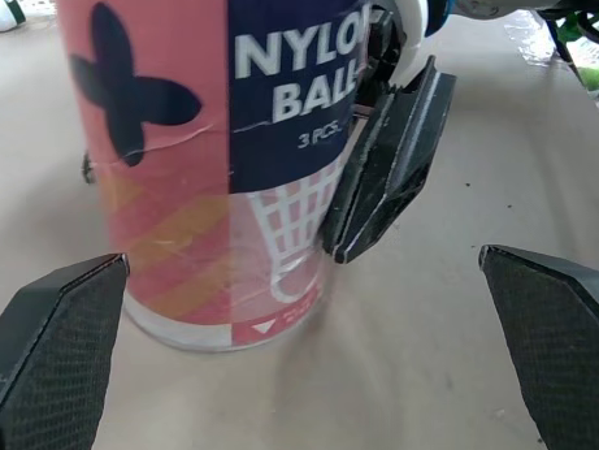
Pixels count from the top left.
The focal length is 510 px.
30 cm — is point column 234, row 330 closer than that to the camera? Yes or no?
Yes
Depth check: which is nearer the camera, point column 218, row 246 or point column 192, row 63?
The nearer one is point column 192, row 63.
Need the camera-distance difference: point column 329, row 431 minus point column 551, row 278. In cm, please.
That's about 4.0 cm.
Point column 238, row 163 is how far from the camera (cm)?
9.8 cm from the camera.
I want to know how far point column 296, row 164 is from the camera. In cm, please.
About 10.5 cm.
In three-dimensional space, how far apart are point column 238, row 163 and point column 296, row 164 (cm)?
1.3 cm
